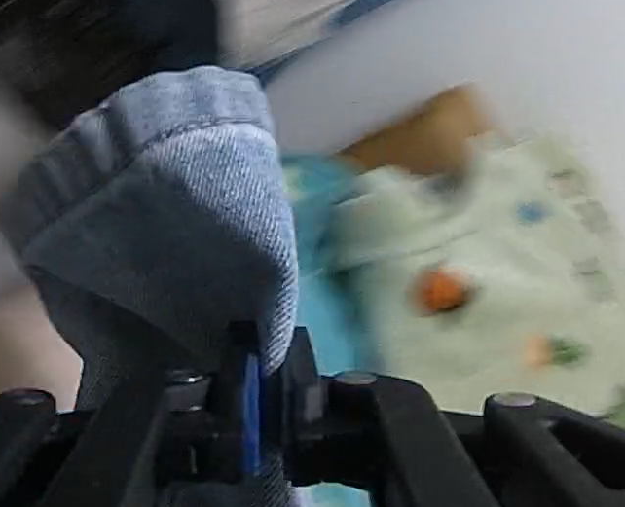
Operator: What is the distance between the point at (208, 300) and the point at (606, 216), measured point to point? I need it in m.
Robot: 0.984 m
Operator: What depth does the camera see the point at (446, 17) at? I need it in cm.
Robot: 109.2 cm
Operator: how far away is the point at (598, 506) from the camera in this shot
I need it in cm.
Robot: 6.9 cm
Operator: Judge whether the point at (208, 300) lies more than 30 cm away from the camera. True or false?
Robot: false
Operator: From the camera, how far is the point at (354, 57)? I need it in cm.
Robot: 113.6 cm
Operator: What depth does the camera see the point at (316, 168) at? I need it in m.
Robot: 0.785 m
